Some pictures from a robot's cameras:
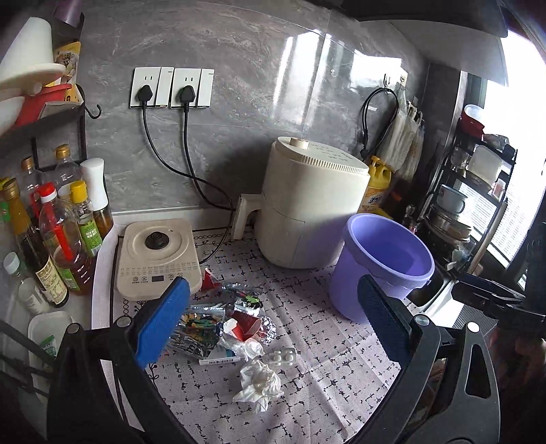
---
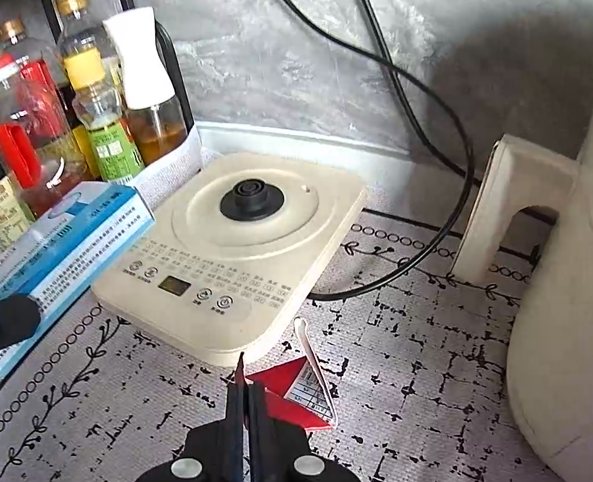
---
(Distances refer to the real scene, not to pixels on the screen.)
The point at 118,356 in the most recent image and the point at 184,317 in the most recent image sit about 68 mm from each other.
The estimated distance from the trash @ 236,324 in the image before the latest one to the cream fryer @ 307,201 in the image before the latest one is 242 mm.
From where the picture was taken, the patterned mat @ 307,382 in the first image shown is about 252 mm away.
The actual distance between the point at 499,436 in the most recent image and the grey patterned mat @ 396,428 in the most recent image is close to 70 mm.
